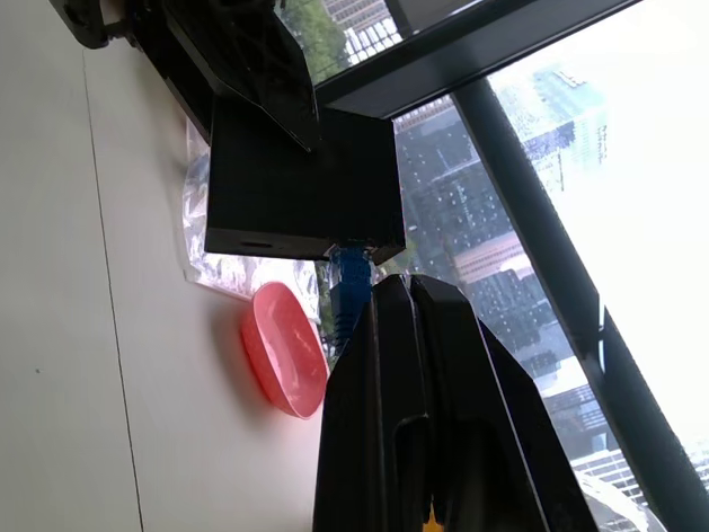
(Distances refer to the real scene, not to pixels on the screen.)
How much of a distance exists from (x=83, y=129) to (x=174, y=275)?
0.139 metres

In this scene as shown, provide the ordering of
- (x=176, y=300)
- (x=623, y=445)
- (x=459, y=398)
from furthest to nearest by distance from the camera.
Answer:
(x=623, y=445), (x=176, y=300), (x=459, y=398)

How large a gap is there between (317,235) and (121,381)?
22.8 centimetres

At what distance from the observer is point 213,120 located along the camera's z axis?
12.7 cm

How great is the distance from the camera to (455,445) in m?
0.060

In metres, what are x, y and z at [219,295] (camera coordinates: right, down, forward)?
(-0.140, 0.031, 0.460)

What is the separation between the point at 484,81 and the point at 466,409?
0.930m

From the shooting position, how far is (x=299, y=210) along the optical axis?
13.0 centimetres

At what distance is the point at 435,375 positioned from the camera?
0.216ft

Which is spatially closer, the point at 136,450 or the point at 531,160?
the point at 136,450

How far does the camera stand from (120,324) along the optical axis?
305 millimetres

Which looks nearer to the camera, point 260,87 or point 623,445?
point 260,87

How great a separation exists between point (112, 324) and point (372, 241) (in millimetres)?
242

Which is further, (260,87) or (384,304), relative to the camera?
(260,87)

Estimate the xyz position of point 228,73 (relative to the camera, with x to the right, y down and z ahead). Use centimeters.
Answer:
(-3.5, -5.3, 12.2)

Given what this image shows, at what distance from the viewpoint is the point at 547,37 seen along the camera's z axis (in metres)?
0.857

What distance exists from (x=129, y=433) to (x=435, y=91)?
793mm

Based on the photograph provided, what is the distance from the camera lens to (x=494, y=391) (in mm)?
62

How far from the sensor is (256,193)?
0.127 meters

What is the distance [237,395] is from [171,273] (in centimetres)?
12.9

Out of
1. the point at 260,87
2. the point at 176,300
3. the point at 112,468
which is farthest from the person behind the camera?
the point at 176,300

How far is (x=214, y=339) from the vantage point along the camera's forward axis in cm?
42.0

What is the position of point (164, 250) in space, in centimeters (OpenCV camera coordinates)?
(-17.1, -1.4, 39.6)
